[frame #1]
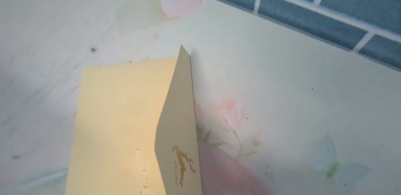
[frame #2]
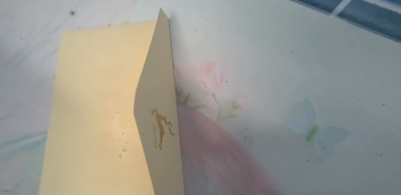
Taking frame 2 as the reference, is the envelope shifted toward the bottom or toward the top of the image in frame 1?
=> toward the bottom
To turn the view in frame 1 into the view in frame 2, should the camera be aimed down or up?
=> down
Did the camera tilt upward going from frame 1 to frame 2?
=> no
